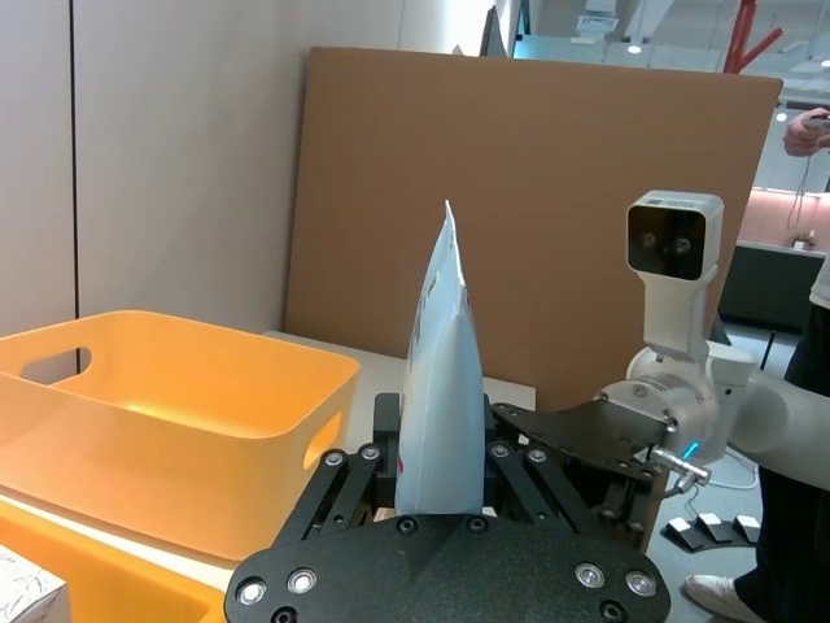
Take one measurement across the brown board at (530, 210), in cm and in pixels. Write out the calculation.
Physical size ~ 50.5 cm
Edge pixels: (516, 382), (543, 62)
Apparent size = sqrt((543 - 516)**2 + (382 - 62)**2) = 321 px
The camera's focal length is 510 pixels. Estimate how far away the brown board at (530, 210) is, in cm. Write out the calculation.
Depth = focal length * physical size / apparent size = 510 * 50.5 / 321 = 80.2 cm
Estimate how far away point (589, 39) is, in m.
3.82
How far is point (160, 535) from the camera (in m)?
0.39
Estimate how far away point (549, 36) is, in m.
3.90
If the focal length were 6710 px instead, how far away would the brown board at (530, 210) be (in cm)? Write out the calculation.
Depth = focal length * physical size / apparent size = 6710 * 50.5 / 321 = 1055.6 cm
